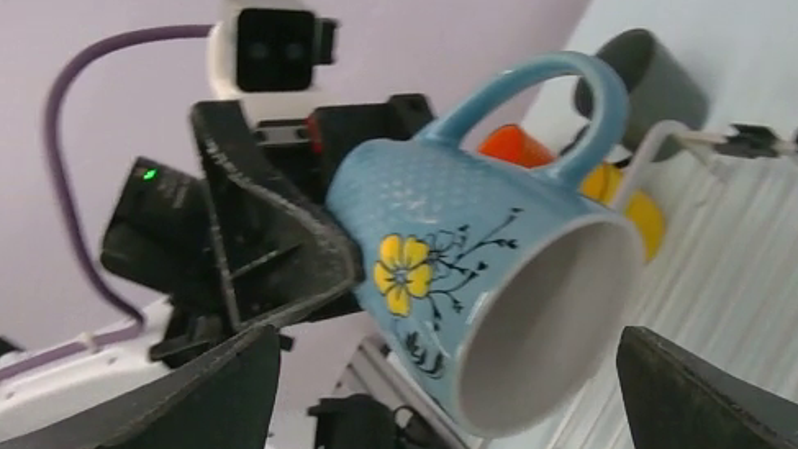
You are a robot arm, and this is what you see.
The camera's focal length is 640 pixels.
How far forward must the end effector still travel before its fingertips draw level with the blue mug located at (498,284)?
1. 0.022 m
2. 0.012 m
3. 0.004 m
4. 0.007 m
1
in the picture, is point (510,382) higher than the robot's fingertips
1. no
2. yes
1
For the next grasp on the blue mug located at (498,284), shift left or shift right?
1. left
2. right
2
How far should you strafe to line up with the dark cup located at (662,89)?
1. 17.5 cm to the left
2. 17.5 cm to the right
2
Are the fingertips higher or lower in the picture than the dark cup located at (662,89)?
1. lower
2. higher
1
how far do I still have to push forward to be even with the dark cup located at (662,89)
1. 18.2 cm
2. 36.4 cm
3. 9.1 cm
2
